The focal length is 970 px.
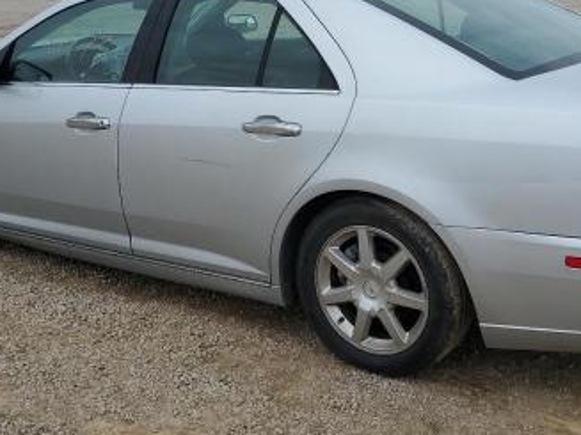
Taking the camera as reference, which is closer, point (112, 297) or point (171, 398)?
point (171, 398)

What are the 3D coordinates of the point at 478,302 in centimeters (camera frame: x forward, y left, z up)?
(326, -63, -29)

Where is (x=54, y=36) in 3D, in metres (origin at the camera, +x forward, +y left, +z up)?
(4.62, 1.11, 0.86)

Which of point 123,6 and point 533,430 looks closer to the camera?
point 533,430

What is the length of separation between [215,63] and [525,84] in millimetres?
1314

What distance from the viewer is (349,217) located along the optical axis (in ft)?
11.4

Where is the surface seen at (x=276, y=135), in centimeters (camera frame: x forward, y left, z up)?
(361, 5, 30)

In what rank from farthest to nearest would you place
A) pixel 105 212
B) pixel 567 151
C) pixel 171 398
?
pixel 105 212, pixel 171 398, pixel 567 151

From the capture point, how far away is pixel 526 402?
11.2 ft

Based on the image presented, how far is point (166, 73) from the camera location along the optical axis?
409 cm

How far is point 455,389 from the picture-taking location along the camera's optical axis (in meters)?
3.51

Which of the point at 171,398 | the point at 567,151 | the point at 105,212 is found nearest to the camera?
the point at 567,151

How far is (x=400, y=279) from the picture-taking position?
3.47 meters

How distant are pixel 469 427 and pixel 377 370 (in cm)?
45

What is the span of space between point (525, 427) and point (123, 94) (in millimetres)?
2131

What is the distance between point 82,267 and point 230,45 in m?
1.58

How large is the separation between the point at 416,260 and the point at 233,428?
84 centimetres

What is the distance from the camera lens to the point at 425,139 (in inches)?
128

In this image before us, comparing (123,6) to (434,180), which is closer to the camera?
(434,180)

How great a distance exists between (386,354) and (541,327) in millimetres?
613

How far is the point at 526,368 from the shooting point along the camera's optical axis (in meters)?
3.65

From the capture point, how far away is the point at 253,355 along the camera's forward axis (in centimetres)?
389

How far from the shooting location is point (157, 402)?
355 cm
